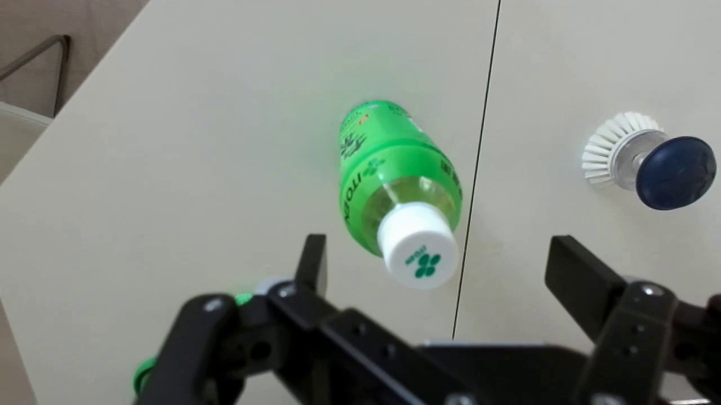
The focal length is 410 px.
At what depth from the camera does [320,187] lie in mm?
371

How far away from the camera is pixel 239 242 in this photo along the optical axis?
0.39m

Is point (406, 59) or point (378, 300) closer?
point (406, 59)

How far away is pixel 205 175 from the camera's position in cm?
36.4

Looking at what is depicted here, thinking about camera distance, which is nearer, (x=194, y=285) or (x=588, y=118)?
(x=588, y=118)

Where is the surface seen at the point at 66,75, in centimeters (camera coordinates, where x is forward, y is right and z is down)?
(102.0, -72.8, -31.7)

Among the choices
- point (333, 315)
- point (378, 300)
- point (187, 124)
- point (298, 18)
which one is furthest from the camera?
point (378, 300)

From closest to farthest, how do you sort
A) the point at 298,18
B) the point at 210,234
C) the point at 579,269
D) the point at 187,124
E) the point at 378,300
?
1. the point at 579,269
2. the point at 298,18
3. the point at 187,124
4. the point at 210,234
5. the point at 378,300

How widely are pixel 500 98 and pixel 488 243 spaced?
138 mm

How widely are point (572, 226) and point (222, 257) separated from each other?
0.34 meters

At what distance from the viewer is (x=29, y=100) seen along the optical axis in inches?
40.16

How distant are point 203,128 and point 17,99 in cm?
100.0

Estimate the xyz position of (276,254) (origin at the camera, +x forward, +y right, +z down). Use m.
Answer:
(0.395, -0.082, 0.048)

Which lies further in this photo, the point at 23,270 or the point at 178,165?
the point at 23,270

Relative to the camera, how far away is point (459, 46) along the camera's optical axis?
1.092 feet

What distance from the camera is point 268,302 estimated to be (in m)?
0.11

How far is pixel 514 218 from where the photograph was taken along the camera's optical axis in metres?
0.39

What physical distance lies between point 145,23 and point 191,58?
0.04m

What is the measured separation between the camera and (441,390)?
2.82 inches

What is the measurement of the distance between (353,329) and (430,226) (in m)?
0.09

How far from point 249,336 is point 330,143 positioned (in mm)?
261

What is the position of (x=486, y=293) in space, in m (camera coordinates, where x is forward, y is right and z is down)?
(0.422, 0.127, 0.092)

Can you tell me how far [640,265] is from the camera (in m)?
0.42
